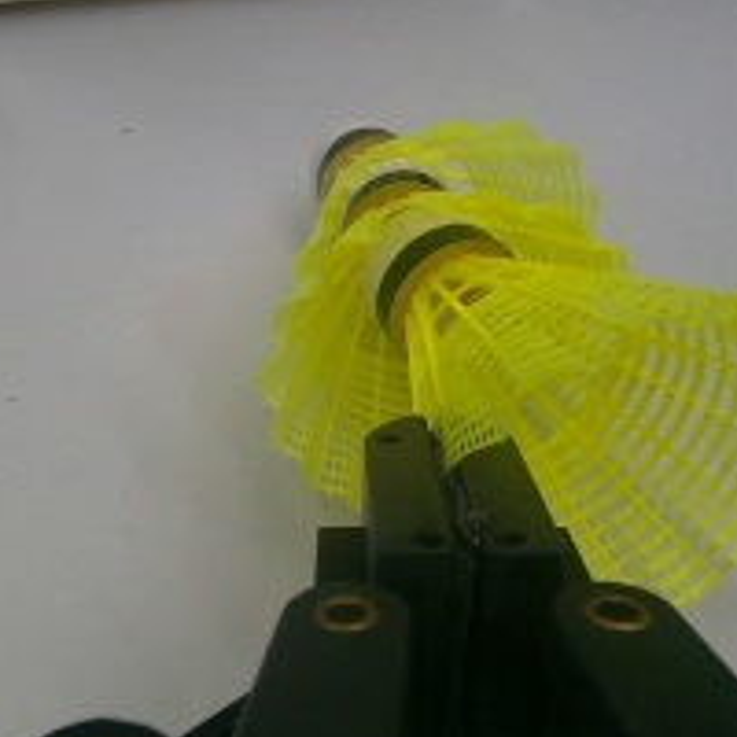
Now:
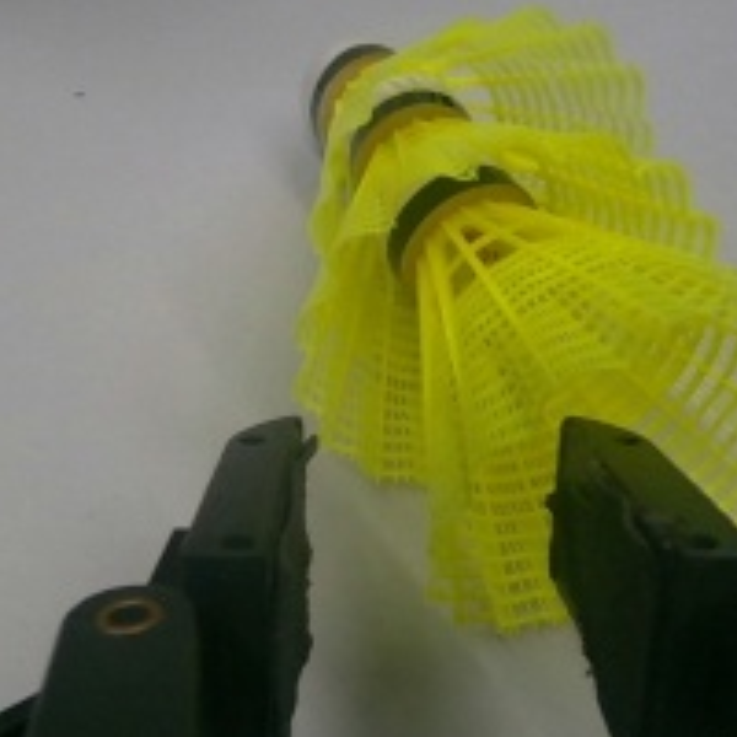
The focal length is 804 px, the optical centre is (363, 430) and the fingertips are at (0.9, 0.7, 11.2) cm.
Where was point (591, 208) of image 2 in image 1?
[558, 260]
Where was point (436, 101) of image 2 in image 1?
[428, 183]
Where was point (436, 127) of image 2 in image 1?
[427, 196]
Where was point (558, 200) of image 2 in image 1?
[529, 255]
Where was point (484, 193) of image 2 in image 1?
[466, 249]
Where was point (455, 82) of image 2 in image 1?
[447, 174]
